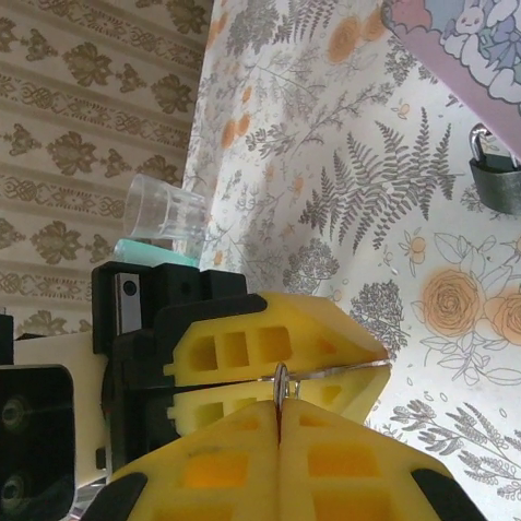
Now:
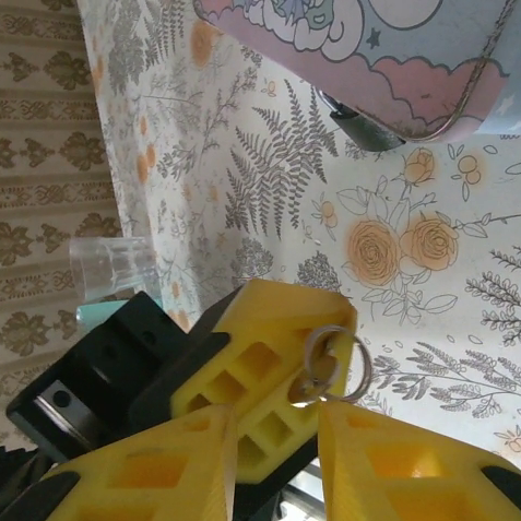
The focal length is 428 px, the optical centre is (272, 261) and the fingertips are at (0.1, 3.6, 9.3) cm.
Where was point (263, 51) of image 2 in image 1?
[448, 82]
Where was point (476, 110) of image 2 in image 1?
out of view
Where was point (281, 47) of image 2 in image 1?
[470, 86]
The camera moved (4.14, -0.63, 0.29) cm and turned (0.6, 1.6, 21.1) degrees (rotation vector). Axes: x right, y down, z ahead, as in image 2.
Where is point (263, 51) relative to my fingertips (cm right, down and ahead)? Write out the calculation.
Same point in image 1: (448, 82)
Lens distortion: small
With the camera's turn undone = (448, 82) rotated by (-0.6, -1.6, -21.1) degrees = (360, 40)
Shift in x = 360 - 263 = 97 px
Pixels from centre = 360 - 272 = 88 px
Depth = (focal length * move right - pixels from centre * move ahead) / shift = (428 * 4.14 - 88 * 0.29) / 97 = (1771.92 - 25.52) / 97 = 1746.4 / 97 = 18.0 cm
Right of the camera = (x - centre x) * depth / focal length = (263 - 272) * 18.0 / 428 = -0.4 cm
Down from the camera = (y - centre y) * depth / focal length = (51 - 261) * 18.0 / 428 = -8.8 cm
Offset = (right, down, depth) - fingertips = (-0.4, -8.8, 18.0) - (0.1, 3.6, 9.3) = (-0.5, -12.4, 8.7) cm
Between the fingers? no
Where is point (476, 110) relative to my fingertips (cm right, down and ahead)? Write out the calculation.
Same point in image 1: out of view, so can't triangulate
Depth: about 11.7 cm
Right of the camera = (x - centre x) * depth / focal length = (476 - 272) * 11.7 / 428 = 5.6 cm
Down from the camera = (y - centre y) * depth / focal length = (110 - 261) * 11.7 / 428 = -4.1 cm
Offset = (right, down, depth) - fingertips = (5.6, -4.1, 11.7) - (0.1, 3.6, 9.3) = (5.5, -7.7, 2.4) cm
Between the fingers? no
